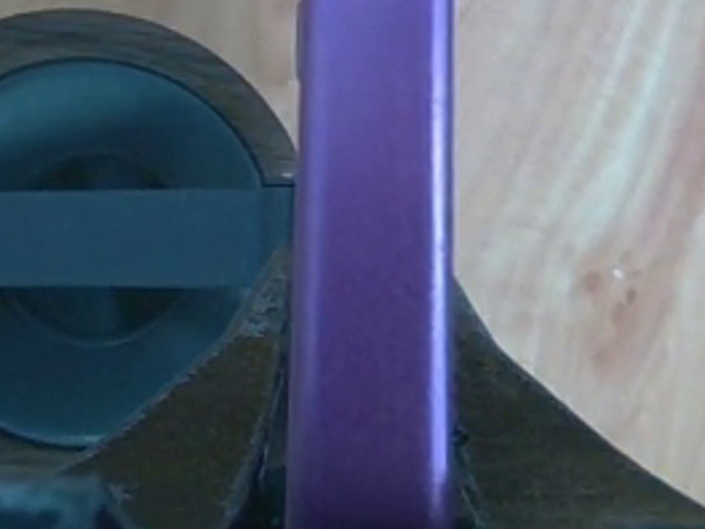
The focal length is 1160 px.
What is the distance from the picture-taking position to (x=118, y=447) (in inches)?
3.44

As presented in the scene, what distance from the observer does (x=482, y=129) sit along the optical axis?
0.918 ft

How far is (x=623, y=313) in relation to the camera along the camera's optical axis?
295mm

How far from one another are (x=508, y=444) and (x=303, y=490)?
2.3 centimetres

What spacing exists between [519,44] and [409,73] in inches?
8.46

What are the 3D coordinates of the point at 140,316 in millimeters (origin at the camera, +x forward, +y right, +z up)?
(212, -38, -9)

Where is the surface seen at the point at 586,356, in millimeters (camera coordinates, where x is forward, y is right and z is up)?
(294, 59, -23)

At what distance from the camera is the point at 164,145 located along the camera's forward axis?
217mm

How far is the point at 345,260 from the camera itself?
7.2 cm

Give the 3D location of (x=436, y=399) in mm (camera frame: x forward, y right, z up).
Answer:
(72, 5, -8)

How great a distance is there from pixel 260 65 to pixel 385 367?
0.201m

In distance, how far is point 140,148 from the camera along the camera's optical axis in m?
0.215

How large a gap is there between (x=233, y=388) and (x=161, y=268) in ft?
0.288

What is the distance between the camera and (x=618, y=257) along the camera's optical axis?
0.962 ft

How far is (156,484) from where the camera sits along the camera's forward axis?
7.8cm

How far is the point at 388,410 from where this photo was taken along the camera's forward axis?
7.1 centimetres
